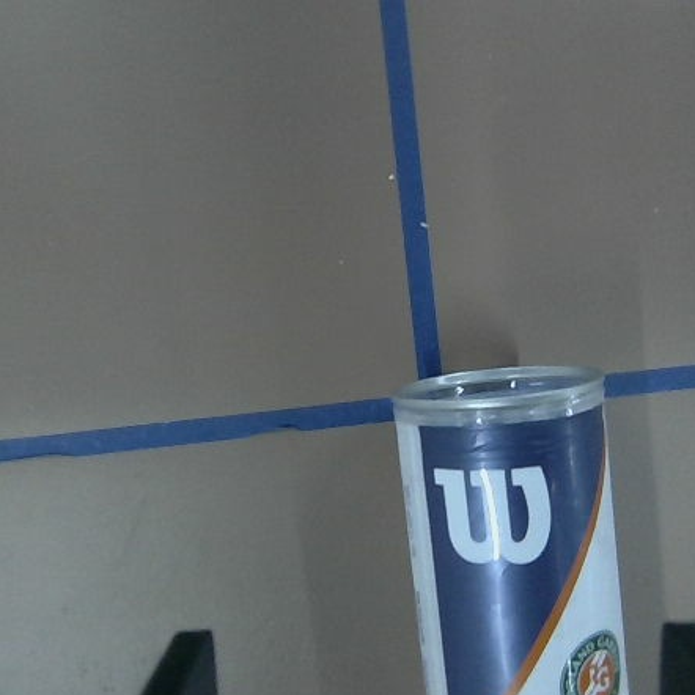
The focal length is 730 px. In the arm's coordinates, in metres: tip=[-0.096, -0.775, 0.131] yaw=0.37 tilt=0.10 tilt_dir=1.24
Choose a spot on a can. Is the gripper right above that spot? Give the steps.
Can: pixel (503, 447)
Where the gripper would land: (387, 508)
Offset right in the picture ≈ 0.030 m
Offset up in the picture ≈ 0.034 m
Picture right, in the arm's axes = (cos(yaw), sin(yaw)) = (cos(0.37), sin(0.37)) = (0.932, 0.362)
Picture up, in the arm's axes = (-sin(yaw), cos(yaw)) = (-0.362, 0.932)
Move = offset right × picture right + offset up × picture up = 0.030 × (0.932, 0.362) + 0.034 × (-0.362, 0.932) = (0.016, 0.043) m
New position = tip + move = (-0.096, -0.775) + (0.016, 0.043) = (-0.080, -0.732) m
Distance to move = √(0.016² + 0.043²) = 0.046 m
Lined up (within 0.02 m)? 0.046 ≥ 0.02, so no
